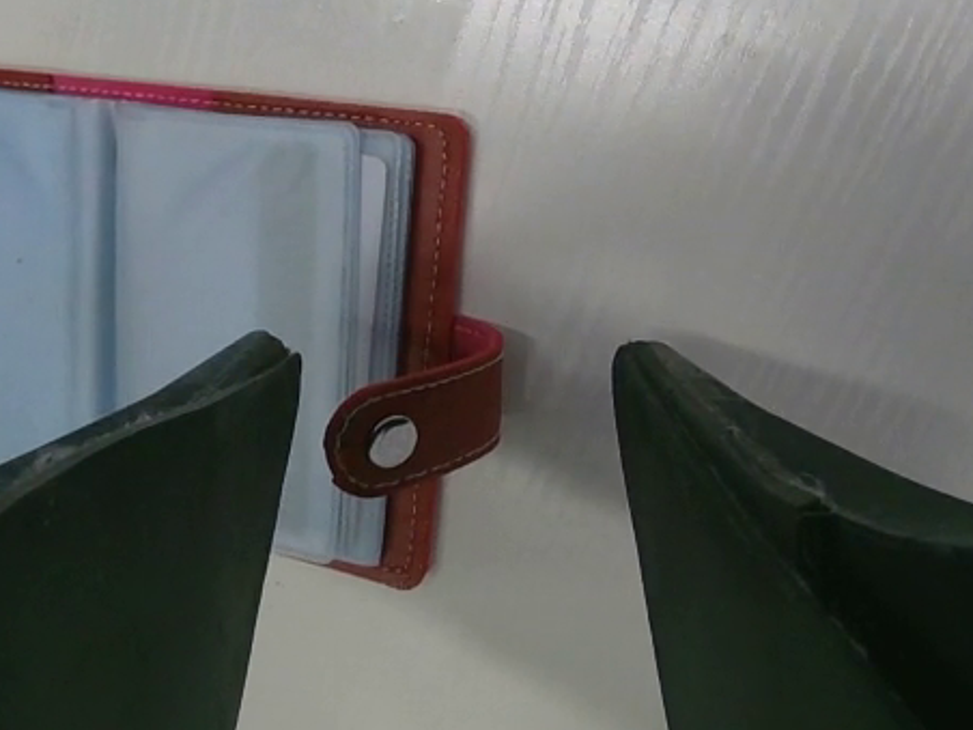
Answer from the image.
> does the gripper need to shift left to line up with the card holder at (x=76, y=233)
yes
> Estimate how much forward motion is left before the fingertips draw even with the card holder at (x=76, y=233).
4 centimeters
